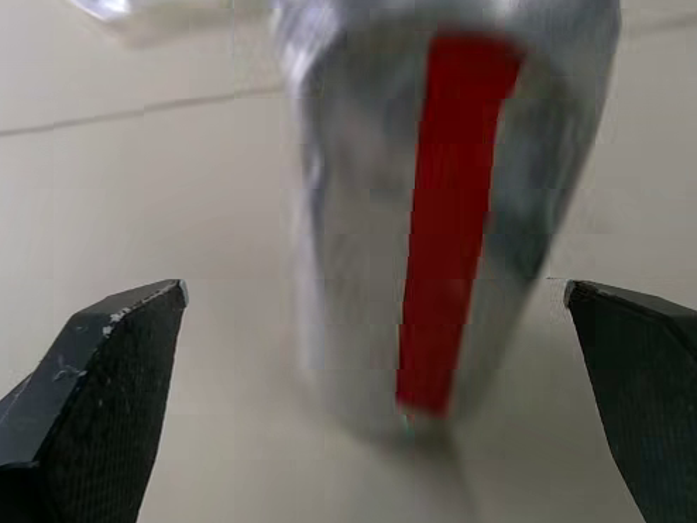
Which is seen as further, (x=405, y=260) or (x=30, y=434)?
(x=405, y=260)

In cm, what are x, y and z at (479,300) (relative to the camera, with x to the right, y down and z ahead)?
(2.2, 0.7, 9.6)

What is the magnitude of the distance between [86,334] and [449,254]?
0.170 feet

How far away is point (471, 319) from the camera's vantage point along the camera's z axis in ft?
0.33

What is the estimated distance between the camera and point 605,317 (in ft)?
0.29

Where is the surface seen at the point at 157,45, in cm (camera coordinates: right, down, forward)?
(-9.3, -10.6, 26.7)

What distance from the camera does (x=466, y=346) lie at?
0.348 ft

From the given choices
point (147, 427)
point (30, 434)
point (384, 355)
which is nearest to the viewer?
point (30, 434)

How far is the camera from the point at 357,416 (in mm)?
129

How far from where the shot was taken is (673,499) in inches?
2.88

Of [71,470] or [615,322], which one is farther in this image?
[615,322]

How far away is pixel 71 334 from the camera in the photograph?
68mm

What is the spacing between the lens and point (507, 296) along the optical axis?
99 millimetres

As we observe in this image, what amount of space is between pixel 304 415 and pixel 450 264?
0.192ft

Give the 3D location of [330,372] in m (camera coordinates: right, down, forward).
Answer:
(-0.004, 0.024, 0.122)

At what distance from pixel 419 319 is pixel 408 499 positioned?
45 mm

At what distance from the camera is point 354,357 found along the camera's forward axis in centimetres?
11.4

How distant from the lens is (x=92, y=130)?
0.22 metres

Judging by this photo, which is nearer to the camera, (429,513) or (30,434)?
(30,434)

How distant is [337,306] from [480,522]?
54 mm

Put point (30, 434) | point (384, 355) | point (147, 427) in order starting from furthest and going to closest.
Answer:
point (384, 355) > point (147, 427) > point (30, 434)

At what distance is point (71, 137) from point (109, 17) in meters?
0.11
